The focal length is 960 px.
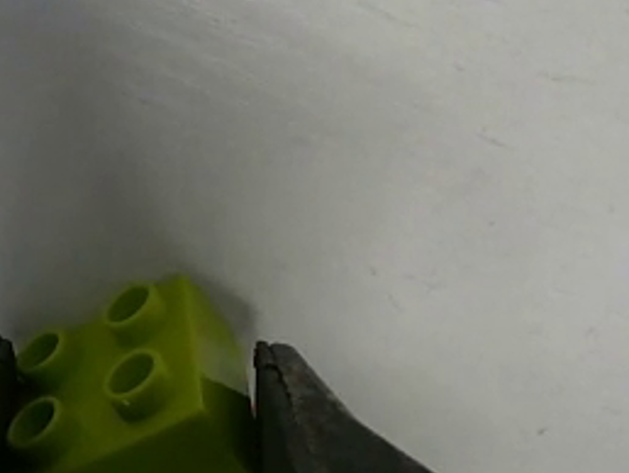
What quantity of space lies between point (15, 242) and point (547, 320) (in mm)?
91

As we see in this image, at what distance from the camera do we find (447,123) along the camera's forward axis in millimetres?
145

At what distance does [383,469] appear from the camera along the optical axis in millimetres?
94

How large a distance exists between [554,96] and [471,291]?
35 millimetres

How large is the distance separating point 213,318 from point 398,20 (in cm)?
5.2

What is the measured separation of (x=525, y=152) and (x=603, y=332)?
1.69 inches

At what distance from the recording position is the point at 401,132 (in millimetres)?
144

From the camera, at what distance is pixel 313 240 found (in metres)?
0.150

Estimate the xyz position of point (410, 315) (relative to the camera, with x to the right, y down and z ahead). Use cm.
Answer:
(1.6, 1.3, 16.3)

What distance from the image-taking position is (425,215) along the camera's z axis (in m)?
0.153

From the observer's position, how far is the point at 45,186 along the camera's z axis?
13.4 centimetres

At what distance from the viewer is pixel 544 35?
141 millimetres

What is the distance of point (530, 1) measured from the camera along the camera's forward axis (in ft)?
0.450

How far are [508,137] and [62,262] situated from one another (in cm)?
6.9

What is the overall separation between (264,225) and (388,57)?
3.1 cm

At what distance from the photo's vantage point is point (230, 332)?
15.4 centimetres

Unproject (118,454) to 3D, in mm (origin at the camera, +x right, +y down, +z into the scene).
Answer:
(-26, 29, 125)

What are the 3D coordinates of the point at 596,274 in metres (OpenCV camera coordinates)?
(0.046, 0.006, 0.168)
